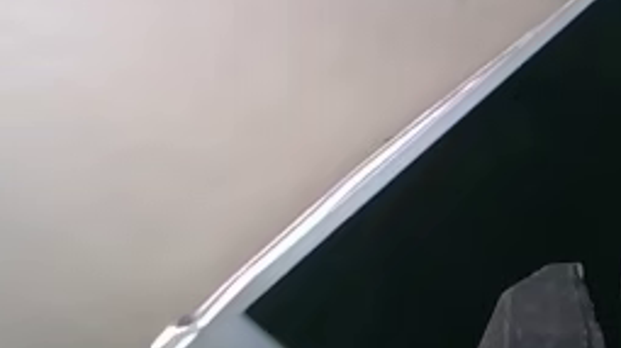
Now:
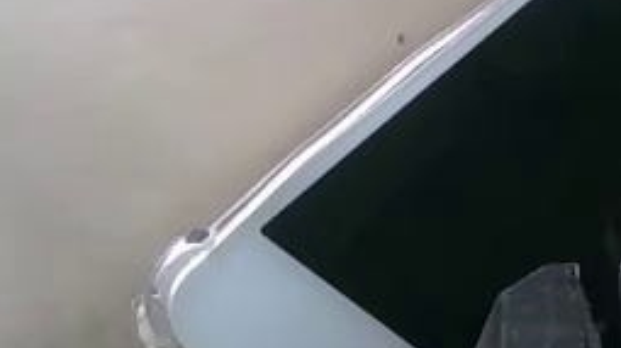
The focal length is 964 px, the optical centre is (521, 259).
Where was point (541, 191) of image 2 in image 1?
hidden
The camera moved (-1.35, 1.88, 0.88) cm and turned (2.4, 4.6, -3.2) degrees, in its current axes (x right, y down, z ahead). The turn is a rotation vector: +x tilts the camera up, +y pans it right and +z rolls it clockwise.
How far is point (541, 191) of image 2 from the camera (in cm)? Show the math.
Same point in image 1: hidden, so can't triangulate
Depth: about 11.8 cm
